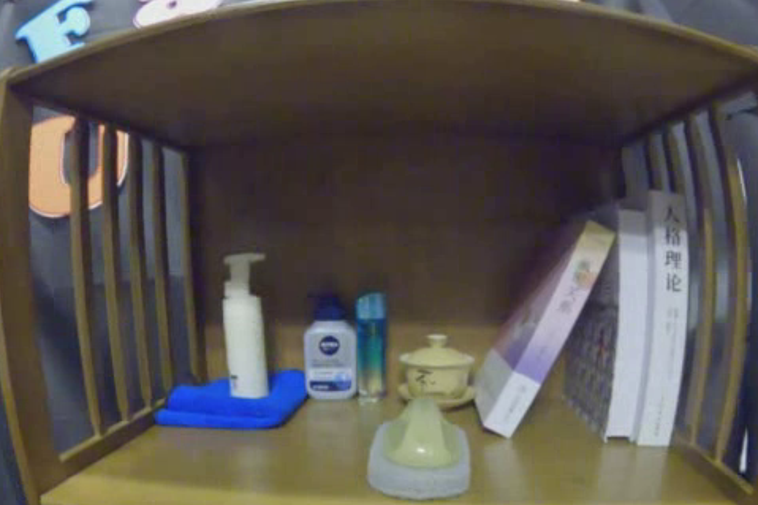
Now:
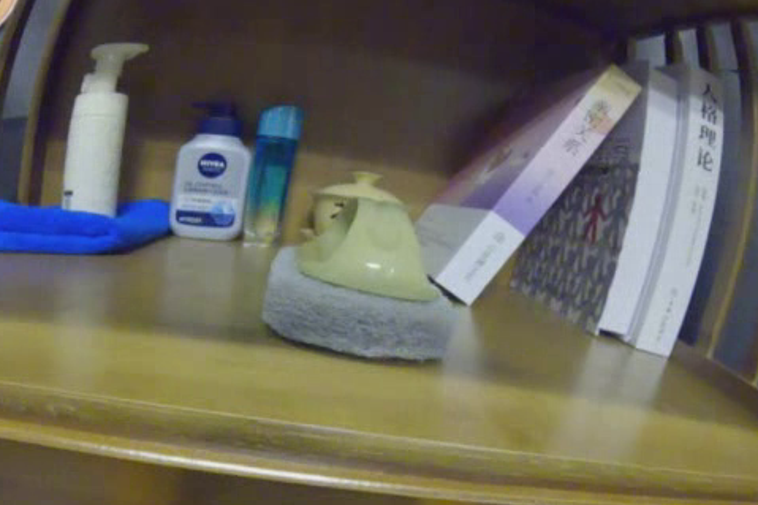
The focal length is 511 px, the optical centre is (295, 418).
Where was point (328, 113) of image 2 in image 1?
[404, 288]
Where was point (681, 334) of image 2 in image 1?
[675, 427]
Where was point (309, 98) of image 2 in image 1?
[387, 272]
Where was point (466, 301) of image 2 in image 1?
[506, 436]
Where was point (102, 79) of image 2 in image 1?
[238, 286]
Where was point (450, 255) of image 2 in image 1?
[492, 404]
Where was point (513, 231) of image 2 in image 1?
[531, 383]
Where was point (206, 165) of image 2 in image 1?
[325, 346]
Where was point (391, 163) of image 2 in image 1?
[456, 319]
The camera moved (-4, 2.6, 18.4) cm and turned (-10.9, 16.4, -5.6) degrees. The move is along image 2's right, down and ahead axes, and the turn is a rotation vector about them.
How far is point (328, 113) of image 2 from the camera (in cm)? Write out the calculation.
Same point in image 1: (404, 288)
Lens distortion: too large to triangulate
Depth ≈ 36.6 cm
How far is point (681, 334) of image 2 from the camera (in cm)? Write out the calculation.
Same point in image 1: (675, 427)
Lens distortion: too large to triangulate
Depth ≈ 28.7 cm
